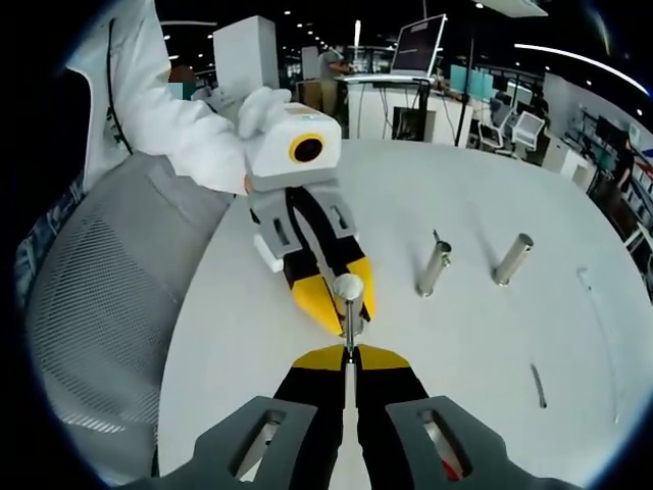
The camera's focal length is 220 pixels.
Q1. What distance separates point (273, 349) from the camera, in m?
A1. approx. 0.163m

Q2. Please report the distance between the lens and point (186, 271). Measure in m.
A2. approx. 0.234m

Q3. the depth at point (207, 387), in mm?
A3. approx. 133mm

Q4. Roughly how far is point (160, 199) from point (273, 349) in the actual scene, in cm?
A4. approx. 24.2cm

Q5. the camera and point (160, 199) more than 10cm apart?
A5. yes

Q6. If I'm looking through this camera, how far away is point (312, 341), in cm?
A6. approx. 16.9cm

